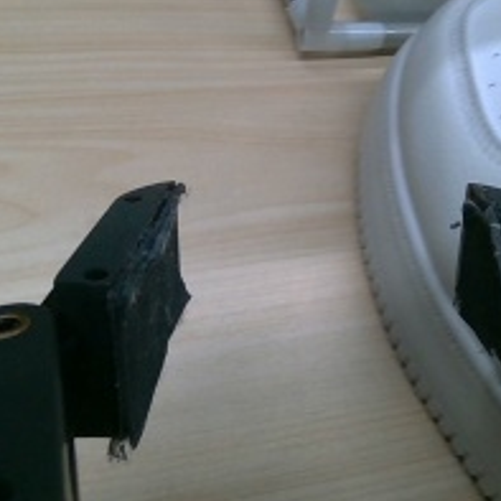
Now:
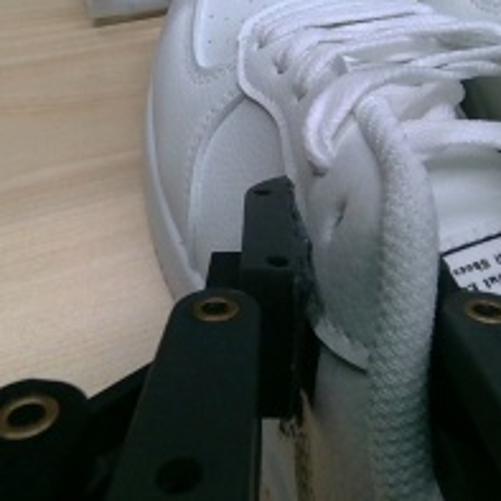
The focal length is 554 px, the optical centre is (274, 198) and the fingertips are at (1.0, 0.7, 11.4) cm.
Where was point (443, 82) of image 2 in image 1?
out of view
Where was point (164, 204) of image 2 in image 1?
[433, 280]
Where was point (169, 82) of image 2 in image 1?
[452, 156]
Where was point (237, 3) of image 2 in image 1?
out of view
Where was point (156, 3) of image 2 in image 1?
[368, 44]
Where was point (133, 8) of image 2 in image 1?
[346, 46]
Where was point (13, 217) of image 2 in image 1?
[240, 259]
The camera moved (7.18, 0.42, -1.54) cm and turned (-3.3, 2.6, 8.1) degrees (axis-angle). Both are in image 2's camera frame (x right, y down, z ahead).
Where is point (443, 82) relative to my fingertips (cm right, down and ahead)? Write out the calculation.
Match in image 1: out of view, so can't triangulate
Depth by eye ≈ 12.4 cm
Right of the camera = (x − centre x) × depth ÷ focal length = (443 − 274) × 12.4 ÷ 554 = 3.8 cm
Down from the camera = (y − centre y) × depth ÷ focal length = (82 − 198) × 12.4 ÷ 554 = -2.6 cm
From the fingertips = (right, down, depth) − fingertips = (3.8, -2.6, 12.4) − (1.0, 0.7, 11.4) = (2.8, -3.3, 1.0) cm
Is that point where the fingertips would close? no
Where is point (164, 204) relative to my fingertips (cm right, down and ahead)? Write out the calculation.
Match in image 1: (433, 280)
Lens distortion: small
With the camera's turn undone = (433, 280) rotated by (3.3, -2.6, -8.1) degrees = (413, 226)
Parallax in x = 413 − 164 = 249 px
Pixels from centre = 413 − 274 = 139 px
Depth = (focal length × move right − pixels from centre × move ahead) ÷ parallax = (554 × 7.18 − 139 × (-1.54)) ÷ 249 = (3977.72 − (-214.06)) ÷ 249 = 4191.78 ÷ 249 = 16.8 cm
Right of the camera = (x − centre x) × depth ÷ focal length = (164 − 274) × 16.8 ÷ 554 = -3.3 cm
Down from the camera = (y − centre y) × depth ÷ focal length = (204 − 198) × 16.8 ÷ 554 = 0.2 cm
From the fingertips = (right, down, depth) − fingertips = (-3.3, 0.2, 16.8) − (1.0, 0.7, 11.4) = (-4.3, -0.5, 5.4) cm
Is that point where the fingertips would close? no
